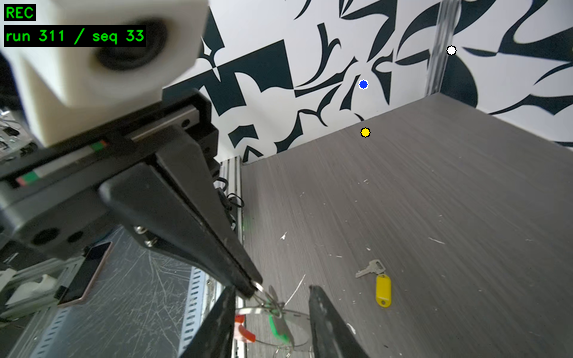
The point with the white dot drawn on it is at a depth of 24.5in.
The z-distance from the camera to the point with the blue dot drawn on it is 27.0in.
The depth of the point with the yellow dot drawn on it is 25.3in.
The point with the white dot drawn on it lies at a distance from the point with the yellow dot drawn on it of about 13.8in.
